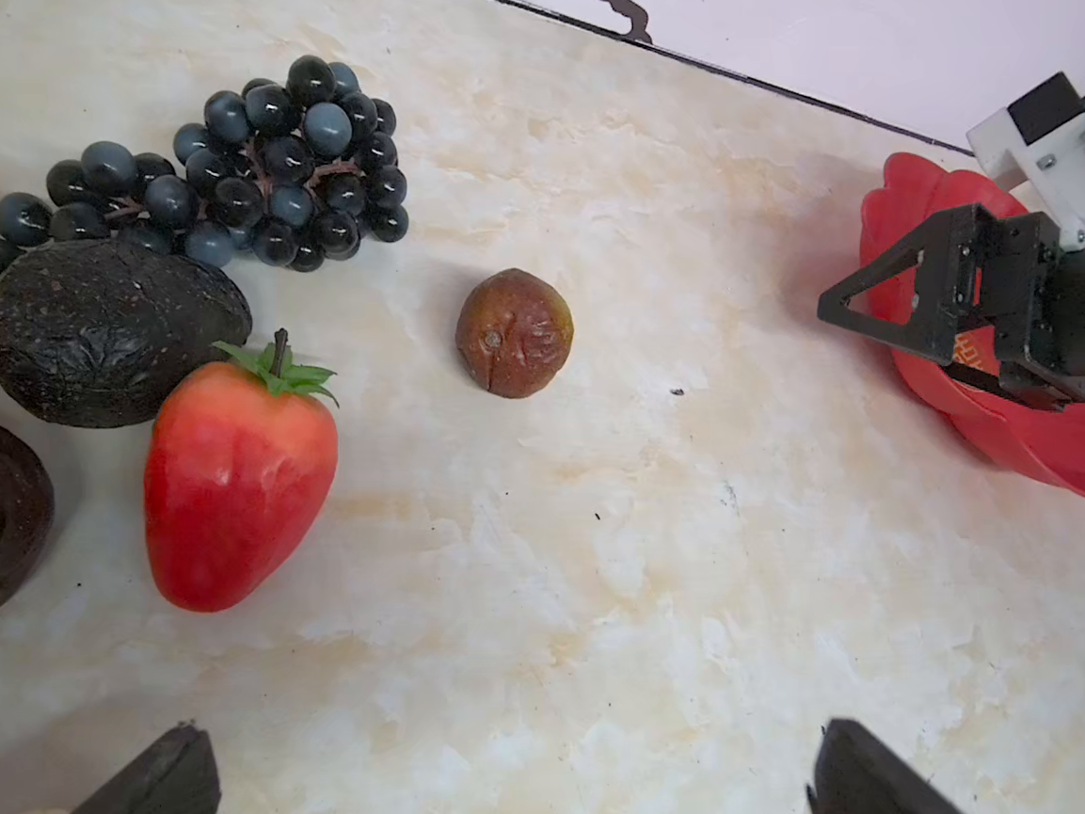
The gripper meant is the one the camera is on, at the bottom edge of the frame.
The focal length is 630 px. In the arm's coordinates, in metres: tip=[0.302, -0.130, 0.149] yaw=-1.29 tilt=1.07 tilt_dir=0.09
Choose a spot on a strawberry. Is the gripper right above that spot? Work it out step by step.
Strawberry: pixel (234, 482)
Where the gripper would land: (365, 802)
Gap right in the image ≈ -0.056 m
Gap up in the image ≈ 0.077 m
Image right, in the arm's axes = (cos(yaw), sin(yaw)) = (cos(-1.29), sin(-1.29)) = (0.277, -0.961)
Image up, in the arm's axes = (-sin(yaw), cos(yaw)) = (0.961, 0.277)
Move = gap right × image right + gap up × image up = -0.056 × (0.277, -0.961) + 0.077 × (0.961, 0.277) = (0.058, 0.075) m
New position = tip + move = (0.302, -0.130) + (0.058, 0.075) = (0.360, -0.055) m
Length of the move = √(0.058² + 0.075²) = 0.095 m
Lined up (within 0.02 m)? 0.095 ≥ 0.02, so no
